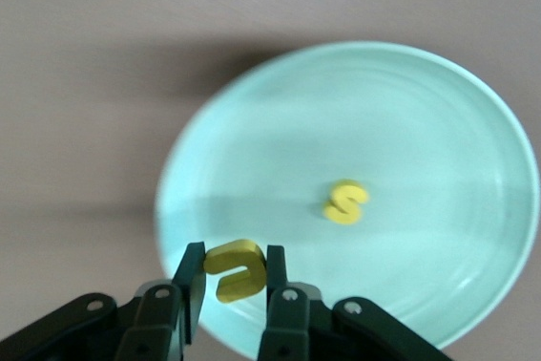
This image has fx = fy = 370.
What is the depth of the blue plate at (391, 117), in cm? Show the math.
True size: about 18.8 cm
Opposite edges: (183, 132), (536, 226)
Apparent size = sqrt((536 - 183)^2 + (226 - 132)^2) = 365 px
Depth = focal length * true size / apparent size = 370 * 18.8 / 365 = 19.1 cm
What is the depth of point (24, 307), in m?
0.241
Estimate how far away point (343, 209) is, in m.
0.206
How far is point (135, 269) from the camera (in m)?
0.231
